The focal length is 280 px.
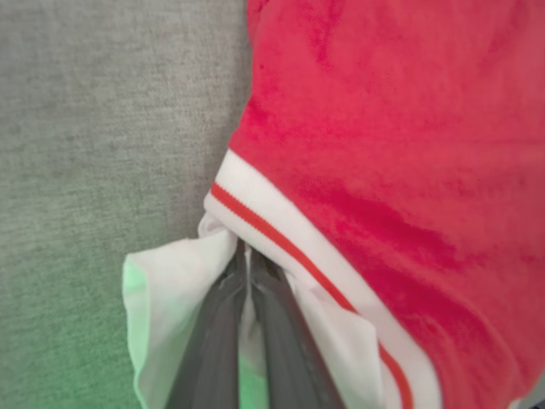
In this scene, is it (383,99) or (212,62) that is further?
(383,99)

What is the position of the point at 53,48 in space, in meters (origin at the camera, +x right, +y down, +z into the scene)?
(-0.064, -0.046, 0.072)

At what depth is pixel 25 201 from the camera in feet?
0.23

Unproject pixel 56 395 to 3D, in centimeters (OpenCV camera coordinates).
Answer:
(-6.1, 5.5, 7.3)

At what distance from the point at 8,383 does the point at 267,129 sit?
0.11 m

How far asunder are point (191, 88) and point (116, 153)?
0.03 meters

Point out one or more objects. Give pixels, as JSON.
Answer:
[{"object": "striped band", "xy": [284, 233]}]

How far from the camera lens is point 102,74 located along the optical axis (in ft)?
0.25

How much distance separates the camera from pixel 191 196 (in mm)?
81

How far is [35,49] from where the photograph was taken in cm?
7.1

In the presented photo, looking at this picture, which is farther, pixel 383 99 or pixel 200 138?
pixel 383 99

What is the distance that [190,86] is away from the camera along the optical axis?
0.08 meters

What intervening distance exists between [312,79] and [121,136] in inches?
2.60

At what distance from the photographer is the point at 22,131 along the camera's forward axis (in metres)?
0.07

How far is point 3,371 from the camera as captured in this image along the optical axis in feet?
0.23

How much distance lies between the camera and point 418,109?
11.3 centimetres
